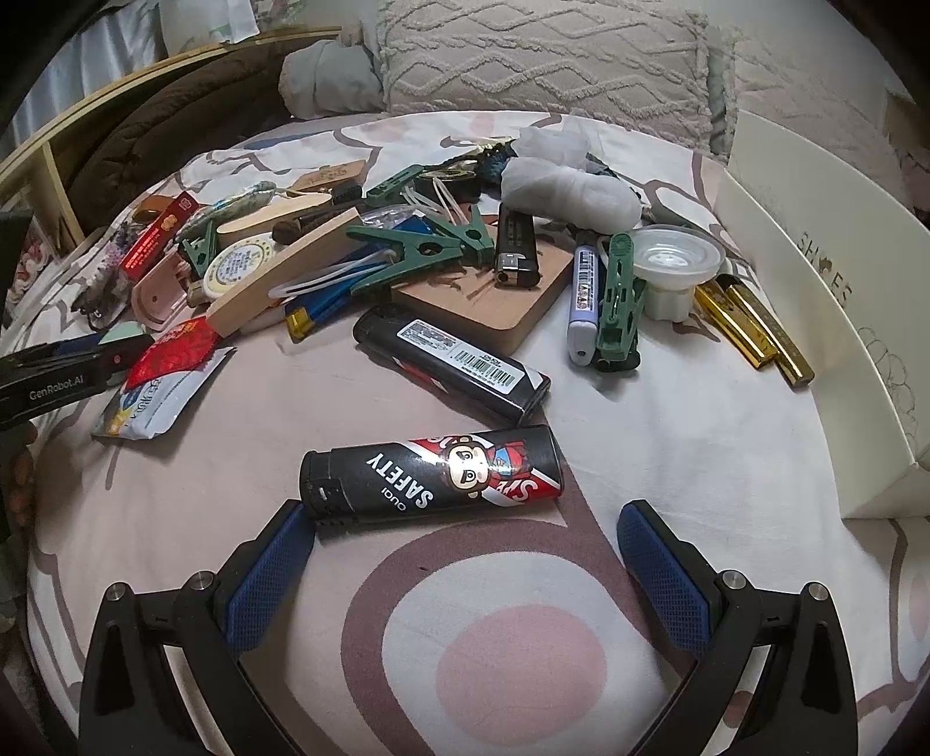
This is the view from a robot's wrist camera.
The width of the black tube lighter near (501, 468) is 0.9 in.
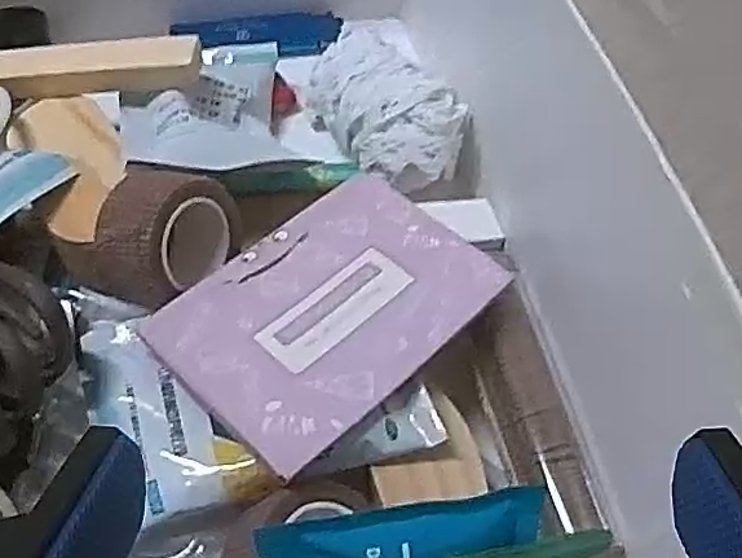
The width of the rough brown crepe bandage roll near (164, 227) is 1.8 in.
